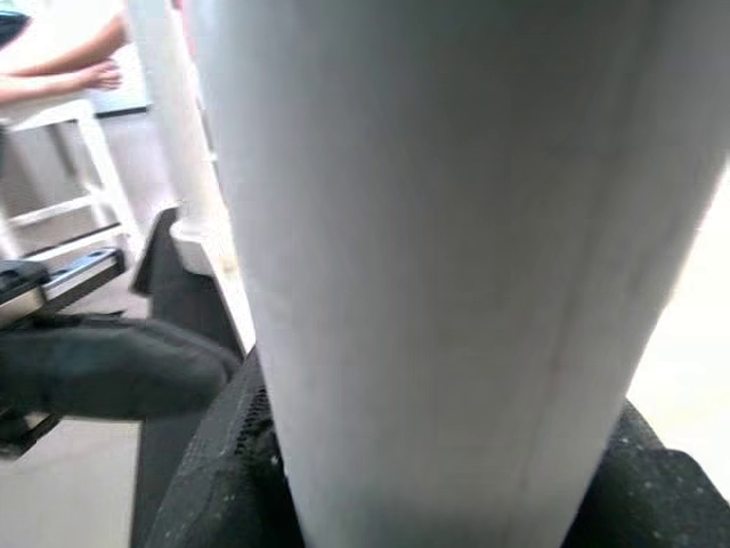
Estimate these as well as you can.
Out of pixel x=129, y=335 and pixel x=518, y=276, which one is the farther away?
Answer: That would be pixel x=129, y=335.
Let me know whether pixel x=603, y=296 is farther from the camera than 30 mm.
Answer: yes
How far off is pixel x=525, y=300 from whoever took this picture in mm? Roughly is fine.
Answer: I'd estimate 45 mm.
Please tell me the depth of pixel x=270, y=442 as seen from the camera. Report lengths in mm. Roughly is fine.
Answer: Somewhere near 62 mm.
How far apart are pixel x=518, y=276 and pixel x=603, y=296 in real space, point to point in mm? Roughly is fine.
Answer: Just about 10 mm.
Guess how far pixel x=321, y=228 is from the lens. Report lengths in mm. Roughly is fine.
Answer: 44 mm.
Tell me the distance from the viewpoint to pixel x=368, y=289. Report lengths in mm. Roughly is fine.
Answer: Looks like 46 mm.
